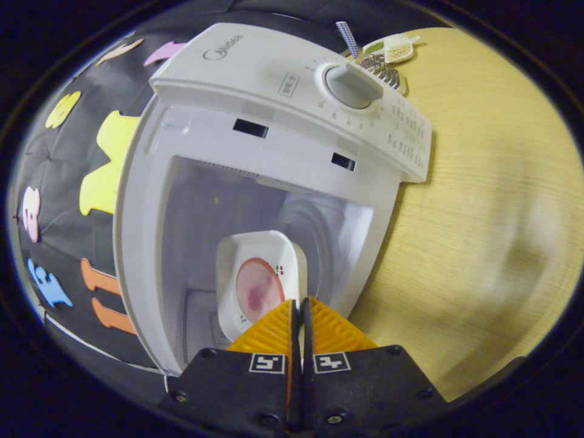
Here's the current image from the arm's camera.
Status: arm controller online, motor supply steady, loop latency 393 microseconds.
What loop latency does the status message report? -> The reported loop latency is 393 microseconds.
Using depth, how far is the spot at <263, 348> from the white box-shaped microwave oven near <267, 109> (cm)? Leave out the unit. -> 14.7
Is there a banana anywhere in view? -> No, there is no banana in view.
Who's closer to the camera, the white square dish near <261, 255> or the white box-shaped microwave oven near <267, 109>? -> white box-shaped microwave oven
Estimate depth: the spot at <392, 267>. Use cm. Leave out the unit. -> 19.1
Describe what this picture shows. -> A gripper with orange-yellow fingertips is in front of an open white microwave holding a white square dish with a pinkish round item, with a wooden surface on one side and colorful cutout shapes on black fabric on the other.
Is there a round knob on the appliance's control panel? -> Yes, there is a round knob on the control panel.
